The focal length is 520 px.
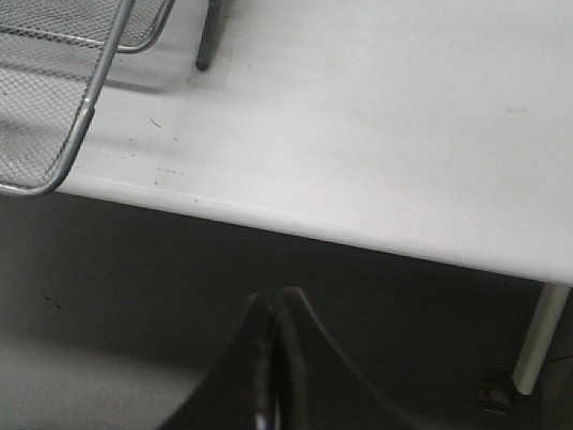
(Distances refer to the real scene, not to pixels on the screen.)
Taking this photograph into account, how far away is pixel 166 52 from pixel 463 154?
243mm

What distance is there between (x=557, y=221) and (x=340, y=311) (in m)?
0.745

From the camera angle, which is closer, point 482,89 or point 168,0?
point 168,0

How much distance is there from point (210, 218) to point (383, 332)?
77.9cm

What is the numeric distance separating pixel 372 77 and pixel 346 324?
74.7cm

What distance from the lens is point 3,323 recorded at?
1.092 metres

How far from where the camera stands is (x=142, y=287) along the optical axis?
3.665 ft

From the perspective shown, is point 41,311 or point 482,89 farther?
point 41,311

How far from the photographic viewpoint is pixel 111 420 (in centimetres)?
102.7

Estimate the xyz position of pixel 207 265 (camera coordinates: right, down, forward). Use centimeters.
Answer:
(-17.0, 10.8, 113.0)

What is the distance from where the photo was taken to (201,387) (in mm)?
77

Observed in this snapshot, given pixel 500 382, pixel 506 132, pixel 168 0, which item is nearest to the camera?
pixel 168 0

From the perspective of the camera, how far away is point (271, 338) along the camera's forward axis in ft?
0.299

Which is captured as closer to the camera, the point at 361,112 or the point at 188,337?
the point at 361,112

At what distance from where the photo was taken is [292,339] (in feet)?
0.296

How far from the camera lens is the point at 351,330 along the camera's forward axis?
1077mm

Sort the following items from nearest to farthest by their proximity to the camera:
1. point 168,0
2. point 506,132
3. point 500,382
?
point 168,0 < point 506,132 < point 500,382

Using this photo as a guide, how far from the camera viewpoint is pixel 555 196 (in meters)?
0.381

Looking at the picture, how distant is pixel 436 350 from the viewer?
106.0 centimetres

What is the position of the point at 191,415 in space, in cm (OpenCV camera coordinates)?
(-1.2, 2.6, 7.0)

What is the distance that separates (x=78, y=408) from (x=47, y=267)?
0.301 metres

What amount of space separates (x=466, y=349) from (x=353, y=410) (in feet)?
3.519

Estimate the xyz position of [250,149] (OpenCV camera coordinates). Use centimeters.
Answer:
(-2.7, -4.8, 38.6)
